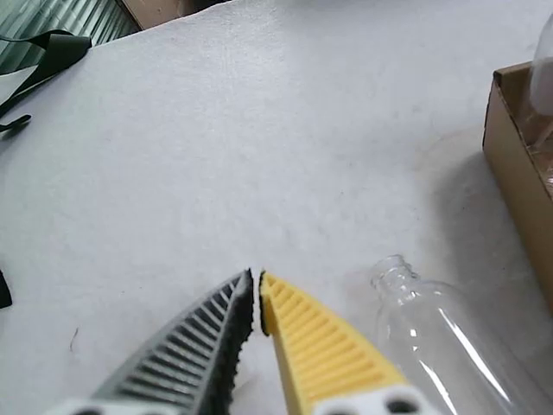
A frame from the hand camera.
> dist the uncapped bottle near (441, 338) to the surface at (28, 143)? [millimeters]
424 millimeters.
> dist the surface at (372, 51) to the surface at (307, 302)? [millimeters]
249 millimeters.
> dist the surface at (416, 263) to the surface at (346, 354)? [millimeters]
115 millimeters.
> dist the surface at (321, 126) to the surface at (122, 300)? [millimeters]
176 millimeters.
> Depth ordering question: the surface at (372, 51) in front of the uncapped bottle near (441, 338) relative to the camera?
Nope.
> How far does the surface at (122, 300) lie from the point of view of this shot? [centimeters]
24.5 centimeters.
